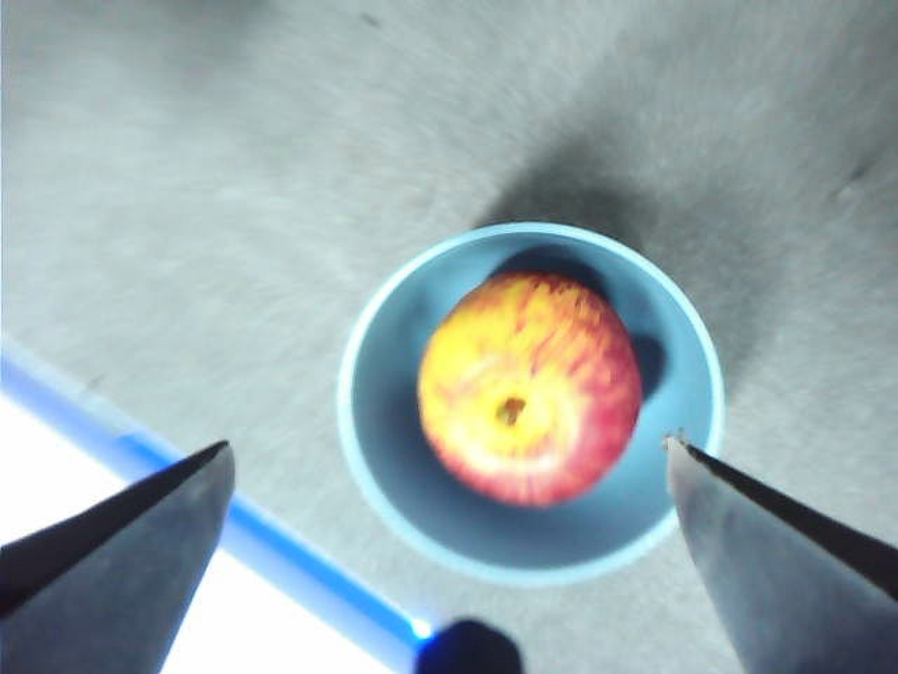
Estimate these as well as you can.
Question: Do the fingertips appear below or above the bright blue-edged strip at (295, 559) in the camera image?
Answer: above

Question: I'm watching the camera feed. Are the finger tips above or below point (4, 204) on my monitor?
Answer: below

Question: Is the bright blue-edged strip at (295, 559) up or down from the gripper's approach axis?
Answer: down

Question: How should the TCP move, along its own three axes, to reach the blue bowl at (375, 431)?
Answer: left: 29 mm, down: 39 mm and forward: 78 mm

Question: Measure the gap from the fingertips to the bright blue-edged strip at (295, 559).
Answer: 192 mm

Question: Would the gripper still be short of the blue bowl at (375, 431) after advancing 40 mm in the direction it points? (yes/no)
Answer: yes

